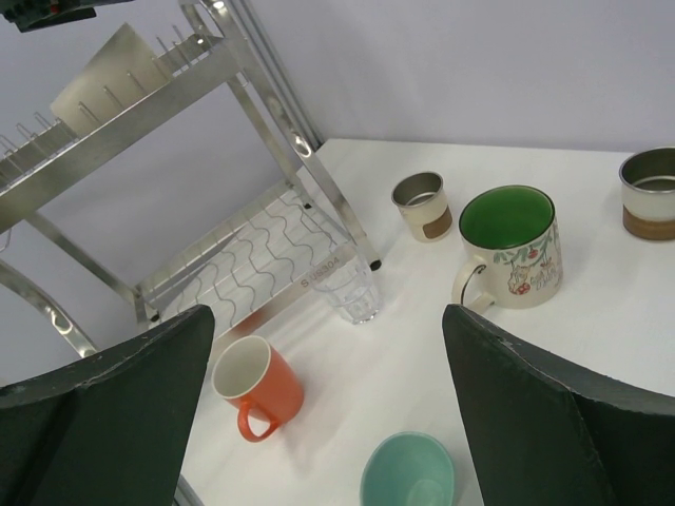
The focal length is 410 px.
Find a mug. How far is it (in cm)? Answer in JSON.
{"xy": [507, 224], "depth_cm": 51.3}
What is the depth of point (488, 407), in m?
0.11
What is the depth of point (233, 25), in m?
0.46
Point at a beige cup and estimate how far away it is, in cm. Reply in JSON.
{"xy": [420, 199], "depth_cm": 63.1}
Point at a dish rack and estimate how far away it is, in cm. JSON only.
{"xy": [251, 266], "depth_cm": 70.9}
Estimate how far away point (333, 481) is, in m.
0.45
